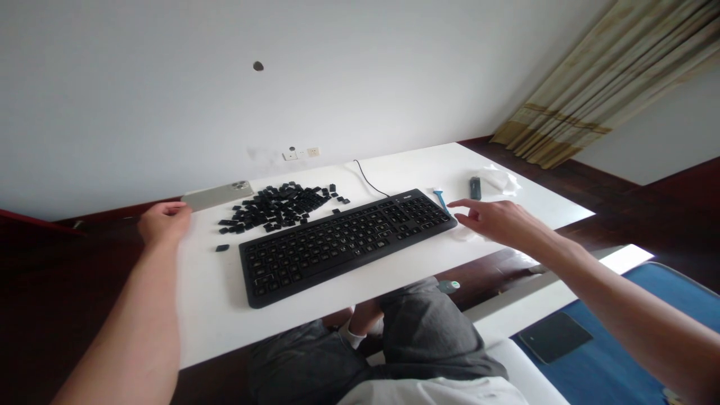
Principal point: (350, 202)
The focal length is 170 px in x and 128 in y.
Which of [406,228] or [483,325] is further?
[483,325]

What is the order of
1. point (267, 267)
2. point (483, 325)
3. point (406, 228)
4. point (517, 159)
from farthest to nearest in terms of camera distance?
1. point (517, 159)
2. point (483, 325)
3. point (406, 228)
4. point (267, 267)

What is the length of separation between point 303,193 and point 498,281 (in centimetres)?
118.5

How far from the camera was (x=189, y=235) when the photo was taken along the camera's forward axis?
0.365 meters

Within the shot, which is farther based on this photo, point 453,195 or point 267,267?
point 453,195

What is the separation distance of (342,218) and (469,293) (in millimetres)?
1001

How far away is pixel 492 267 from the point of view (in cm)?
97.8

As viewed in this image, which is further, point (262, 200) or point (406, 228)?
point (262, 200)

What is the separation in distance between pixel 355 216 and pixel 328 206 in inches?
3.09

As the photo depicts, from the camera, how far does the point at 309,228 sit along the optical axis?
1.188 feet

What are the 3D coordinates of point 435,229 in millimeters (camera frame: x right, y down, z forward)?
(179, 76, 366)

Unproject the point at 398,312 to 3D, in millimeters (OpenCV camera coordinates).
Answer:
(115, 352, 419)

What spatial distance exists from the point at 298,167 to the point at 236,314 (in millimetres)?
1208

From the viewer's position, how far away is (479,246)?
346mm

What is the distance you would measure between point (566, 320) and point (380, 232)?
2.182 feet

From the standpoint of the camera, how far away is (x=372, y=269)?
0.304 m

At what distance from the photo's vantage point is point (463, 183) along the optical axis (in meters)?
0.477

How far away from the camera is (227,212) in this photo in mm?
410

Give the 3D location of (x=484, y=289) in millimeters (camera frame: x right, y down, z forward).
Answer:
(695, 604, 902)

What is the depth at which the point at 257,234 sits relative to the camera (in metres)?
0.369

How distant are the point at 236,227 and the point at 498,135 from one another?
8.332 ft

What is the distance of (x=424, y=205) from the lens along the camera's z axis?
15.85 inches

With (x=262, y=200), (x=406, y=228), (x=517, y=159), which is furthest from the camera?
(x=517, y=159)
